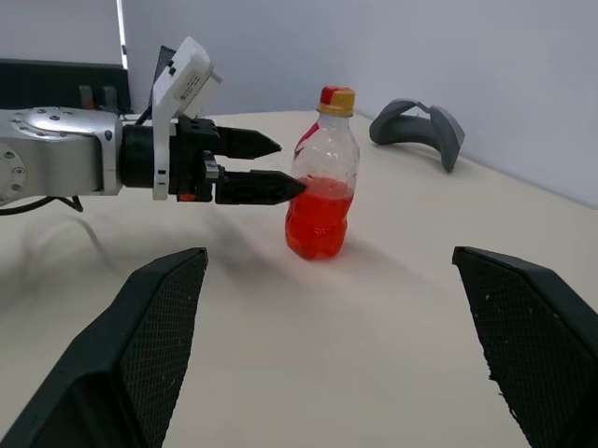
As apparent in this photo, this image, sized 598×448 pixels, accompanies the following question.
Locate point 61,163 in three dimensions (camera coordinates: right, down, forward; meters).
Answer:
(-0.149, -0.040, 0.235)

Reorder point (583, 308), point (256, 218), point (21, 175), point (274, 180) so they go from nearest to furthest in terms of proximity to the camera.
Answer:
point (583, 308) < point (21, 175) < point (274, 180) < point (256, 218)

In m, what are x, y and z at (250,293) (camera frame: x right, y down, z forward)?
(-0.035, 0.057, 0.309)

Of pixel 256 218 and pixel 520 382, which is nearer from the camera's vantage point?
pixel 520 382

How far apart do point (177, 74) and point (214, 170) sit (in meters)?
0.069

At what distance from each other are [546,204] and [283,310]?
0.480m

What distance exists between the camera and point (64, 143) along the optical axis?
0.232m

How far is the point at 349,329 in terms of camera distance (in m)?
0.286

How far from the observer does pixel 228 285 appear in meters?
0.316

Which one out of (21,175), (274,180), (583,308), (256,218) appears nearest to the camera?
(583,308)

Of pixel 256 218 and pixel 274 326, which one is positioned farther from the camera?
pixel 256 218

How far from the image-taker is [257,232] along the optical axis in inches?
15.27

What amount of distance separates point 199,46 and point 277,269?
19.3 cm

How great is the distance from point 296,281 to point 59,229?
0.773ft

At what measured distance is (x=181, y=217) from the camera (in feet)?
1.296

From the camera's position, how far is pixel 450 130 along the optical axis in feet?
1.962

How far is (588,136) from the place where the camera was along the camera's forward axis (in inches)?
21.99

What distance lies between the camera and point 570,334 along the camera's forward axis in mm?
62

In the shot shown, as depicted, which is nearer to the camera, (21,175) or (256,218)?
(21,175)

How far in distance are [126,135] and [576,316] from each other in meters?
0.271

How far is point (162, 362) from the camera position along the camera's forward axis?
7.1 centimetres

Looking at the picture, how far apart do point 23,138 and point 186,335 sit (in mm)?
212

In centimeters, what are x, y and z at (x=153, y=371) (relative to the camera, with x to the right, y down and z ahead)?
(-2.6, 2.7, 6.8)
